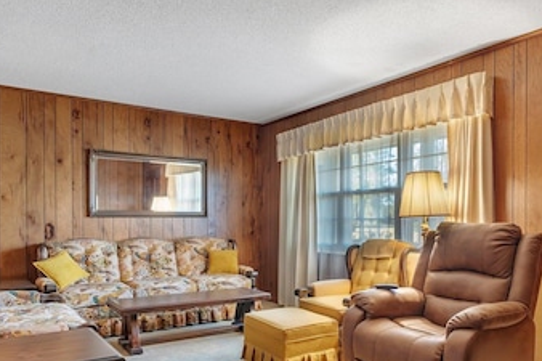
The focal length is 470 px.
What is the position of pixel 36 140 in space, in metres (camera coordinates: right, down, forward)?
(-2.38, -0.38, 5.35)

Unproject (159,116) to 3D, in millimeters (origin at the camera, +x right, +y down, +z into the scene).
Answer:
(-1289, -741, 6014)

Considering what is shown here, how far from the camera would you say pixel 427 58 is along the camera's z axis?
3.83m

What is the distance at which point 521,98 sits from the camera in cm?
327

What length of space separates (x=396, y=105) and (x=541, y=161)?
149cm

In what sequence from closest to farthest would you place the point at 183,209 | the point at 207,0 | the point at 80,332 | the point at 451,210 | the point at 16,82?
the point at 80,332
the point at 207,0
the point at 451,210
the point at 16,82
the point at 183,209

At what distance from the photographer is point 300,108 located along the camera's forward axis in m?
5.72

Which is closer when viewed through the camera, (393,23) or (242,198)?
(393,23)

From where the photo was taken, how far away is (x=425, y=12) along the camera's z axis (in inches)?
118

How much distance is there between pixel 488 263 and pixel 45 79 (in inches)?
170

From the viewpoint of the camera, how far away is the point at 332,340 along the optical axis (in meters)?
3.20

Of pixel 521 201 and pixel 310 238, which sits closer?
pixel 521 201

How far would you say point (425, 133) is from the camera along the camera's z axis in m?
4.09

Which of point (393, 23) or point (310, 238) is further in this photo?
point (310, 238)

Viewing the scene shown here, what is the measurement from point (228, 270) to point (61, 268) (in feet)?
5.54

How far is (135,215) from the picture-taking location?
226 inches

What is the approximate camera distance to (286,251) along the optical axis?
5.81 metres

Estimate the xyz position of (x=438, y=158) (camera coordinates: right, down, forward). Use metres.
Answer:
(1.46, -0.19, 3.95)

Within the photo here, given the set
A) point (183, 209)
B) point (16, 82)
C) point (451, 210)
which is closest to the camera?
point (451, 210)

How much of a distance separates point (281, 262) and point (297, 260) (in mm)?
393

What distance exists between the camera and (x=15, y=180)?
5.23 metres

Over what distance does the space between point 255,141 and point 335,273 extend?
2326mm

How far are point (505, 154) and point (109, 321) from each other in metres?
3.74
